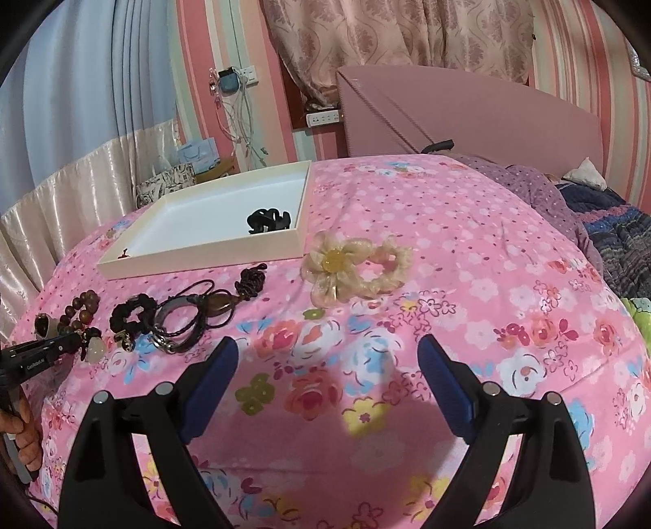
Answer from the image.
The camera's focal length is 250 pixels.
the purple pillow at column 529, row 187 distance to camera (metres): 0.61
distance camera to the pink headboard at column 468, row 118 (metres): 0.85
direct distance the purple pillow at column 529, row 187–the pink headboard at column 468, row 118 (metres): 0.47
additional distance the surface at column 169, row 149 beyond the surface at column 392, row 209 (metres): 0.66
